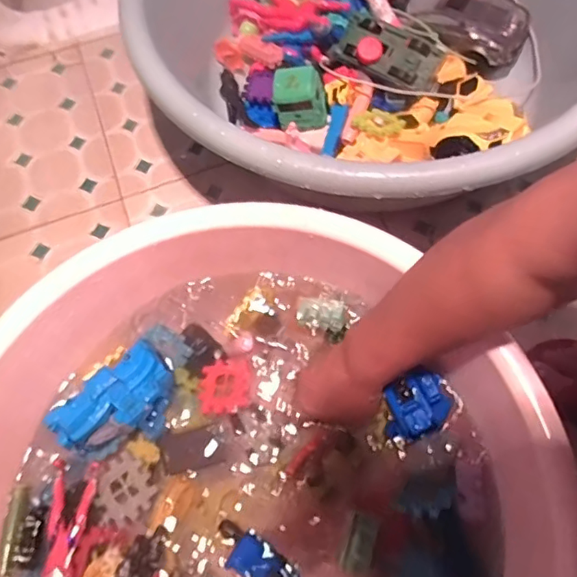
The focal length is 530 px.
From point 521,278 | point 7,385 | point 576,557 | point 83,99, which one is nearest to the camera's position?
point 521,278

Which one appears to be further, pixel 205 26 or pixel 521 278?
pixel 205 26

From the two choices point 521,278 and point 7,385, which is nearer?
point 521,278

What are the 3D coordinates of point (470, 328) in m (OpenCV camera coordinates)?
(0.125, 0.027, 0.366)

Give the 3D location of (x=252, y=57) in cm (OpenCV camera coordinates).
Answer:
(-5.1, -32.8, 72.9)

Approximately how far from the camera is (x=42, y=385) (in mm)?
508

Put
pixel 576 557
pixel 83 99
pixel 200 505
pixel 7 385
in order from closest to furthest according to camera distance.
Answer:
pixel 576 557, pixel 7 385, pixel 200 505, pixel 83 99

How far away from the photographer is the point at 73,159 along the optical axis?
723mm

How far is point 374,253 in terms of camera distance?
47.6 centimetres

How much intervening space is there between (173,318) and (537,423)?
35.8 cm

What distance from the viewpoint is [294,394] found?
20.41 inches

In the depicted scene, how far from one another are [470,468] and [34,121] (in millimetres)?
710

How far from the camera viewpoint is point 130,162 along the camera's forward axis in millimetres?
719

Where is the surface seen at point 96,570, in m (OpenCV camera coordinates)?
(-0.165, 0.241, 0.494)

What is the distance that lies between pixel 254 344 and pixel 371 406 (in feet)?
0.419

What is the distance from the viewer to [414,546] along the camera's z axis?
47.1 centimetres

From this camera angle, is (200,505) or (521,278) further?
(200,505)

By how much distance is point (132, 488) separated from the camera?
51.5cm

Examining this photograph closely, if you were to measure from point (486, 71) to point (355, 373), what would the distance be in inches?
20.06

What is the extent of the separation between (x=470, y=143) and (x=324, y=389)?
0.325 metres

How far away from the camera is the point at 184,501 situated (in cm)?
52.8

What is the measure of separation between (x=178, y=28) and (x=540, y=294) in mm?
783

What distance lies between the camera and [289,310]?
0.554m
